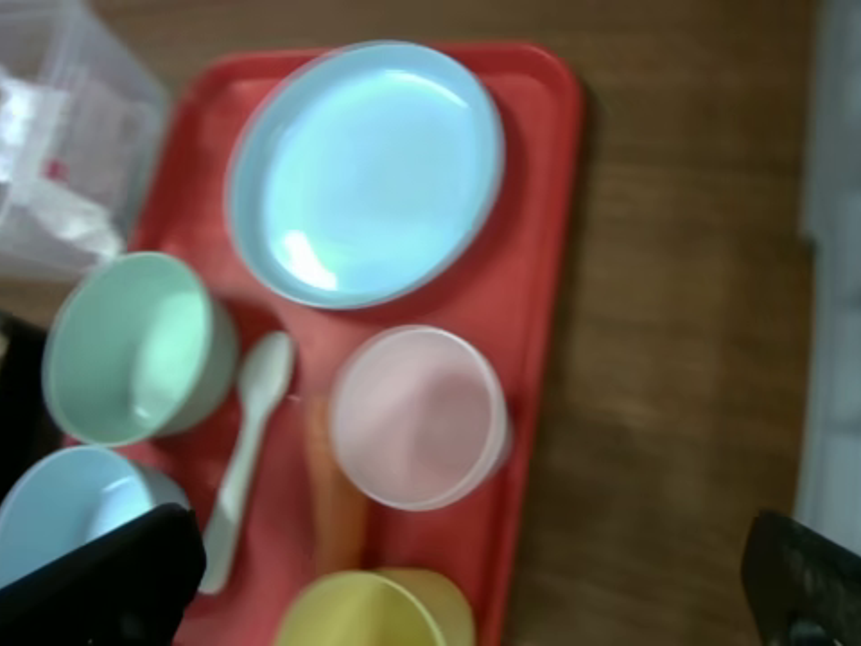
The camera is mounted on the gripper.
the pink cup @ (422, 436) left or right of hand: left
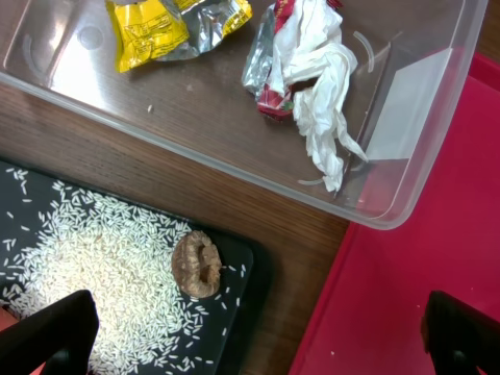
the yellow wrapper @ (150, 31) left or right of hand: left
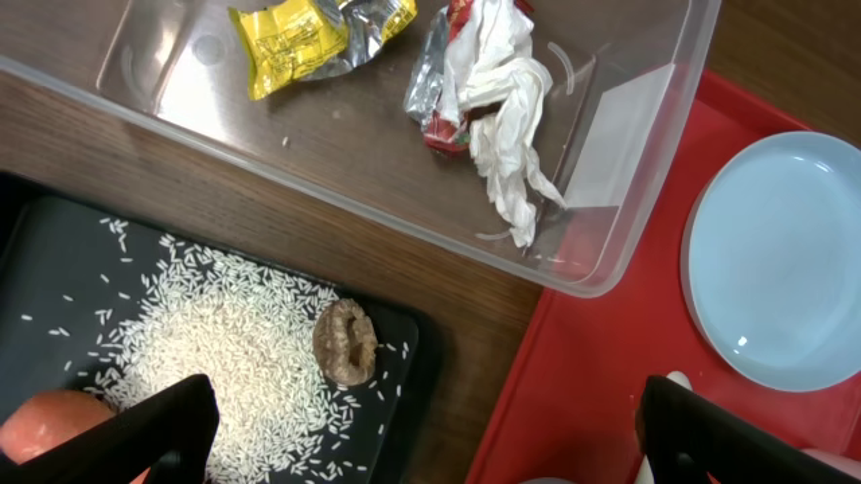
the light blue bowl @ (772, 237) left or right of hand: right
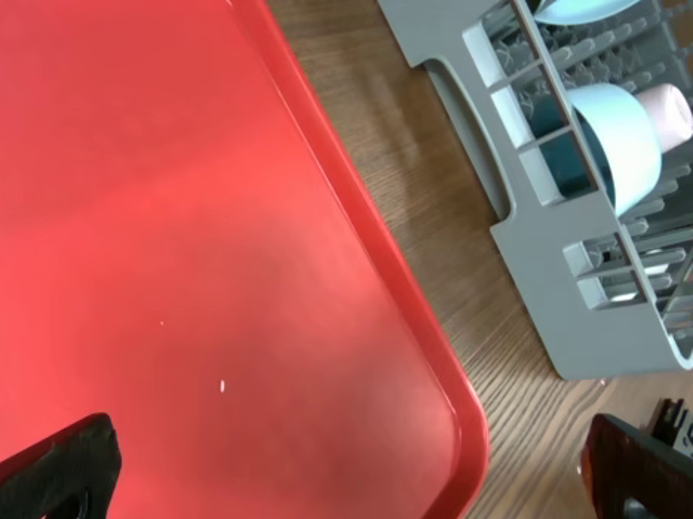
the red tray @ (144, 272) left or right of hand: left
